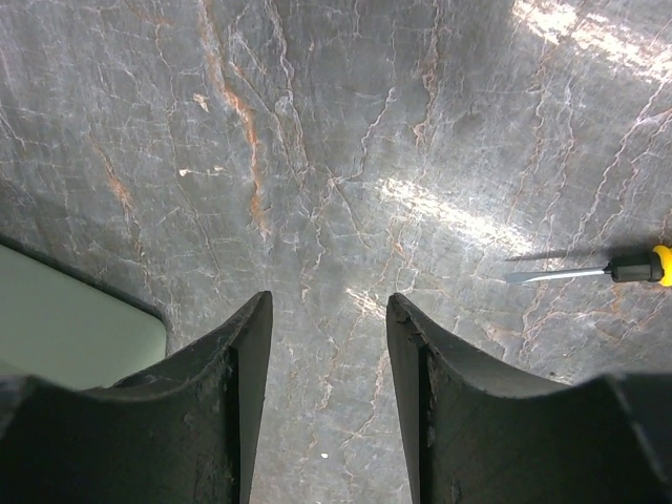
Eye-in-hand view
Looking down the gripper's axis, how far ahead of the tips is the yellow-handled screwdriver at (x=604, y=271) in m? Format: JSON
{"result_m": 0.040}

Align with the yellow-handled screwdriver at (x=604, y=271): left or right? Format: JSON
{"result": "right"}

